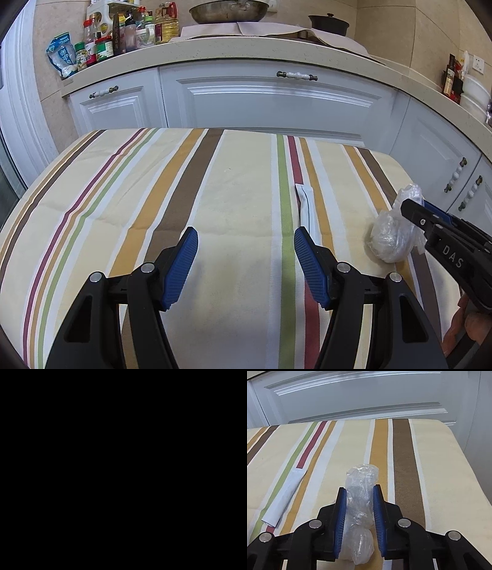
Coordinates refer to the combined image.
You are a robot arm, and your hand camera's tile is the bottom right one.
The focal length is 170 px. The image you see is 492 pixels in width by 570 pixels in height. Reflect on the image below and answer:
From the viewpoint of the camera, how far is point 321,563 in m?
0.132

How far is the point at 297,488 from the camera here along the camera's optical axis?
0.198 meters

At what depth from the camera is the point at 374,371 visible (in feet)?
1.474

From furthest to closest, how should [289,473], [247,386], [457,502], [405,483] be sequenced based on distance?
[247,386] > [289,473] > [405,483] > [457,502]

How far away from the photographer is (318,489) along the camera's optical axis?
194 millimetres

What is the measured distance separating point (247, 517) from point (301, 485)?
0.298 ft

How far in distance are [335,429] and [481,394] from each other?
1.646 feet

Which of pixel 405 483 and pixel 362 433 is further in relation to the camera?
pixel 362 433

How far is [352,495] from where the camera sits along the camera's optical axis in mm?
123

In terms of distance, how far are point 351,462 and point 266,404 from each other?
0.510 m

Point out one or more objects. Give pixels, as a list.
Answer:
- crumpled clear plastic bag [360,486]

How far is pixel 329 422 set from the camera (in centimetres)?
30.8

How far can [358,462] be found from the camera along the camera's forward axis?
0.221 m

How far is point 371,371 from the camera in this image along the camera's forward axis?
45.1 centimetres

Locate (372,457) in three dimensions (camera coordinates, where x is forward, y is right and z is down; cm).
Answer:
(22.4, 0.4, -1.7)

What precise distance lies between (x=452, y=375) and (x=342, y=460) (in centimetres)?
51.6

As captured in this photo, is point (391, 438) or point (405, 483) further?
point (391, 438)

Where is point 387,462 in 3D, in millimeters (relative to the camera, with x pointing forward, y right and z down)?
(215, 23, -11)
